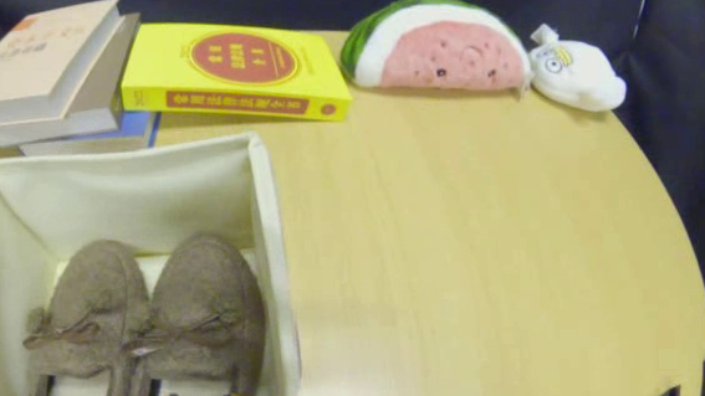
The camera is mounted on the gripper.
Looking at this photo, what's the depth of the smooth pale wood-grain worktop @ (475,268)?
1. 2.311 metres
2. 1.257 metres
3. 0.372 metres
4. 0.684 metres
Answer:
3
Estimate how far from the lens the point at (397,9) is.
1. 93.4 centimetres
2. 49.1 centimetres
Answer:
2
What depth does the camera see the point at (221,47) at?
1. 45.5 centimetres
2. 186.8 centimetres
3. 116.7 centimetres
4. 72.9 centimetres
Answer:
1
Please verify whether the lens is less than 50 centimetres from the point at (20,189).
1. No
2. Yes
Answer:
2
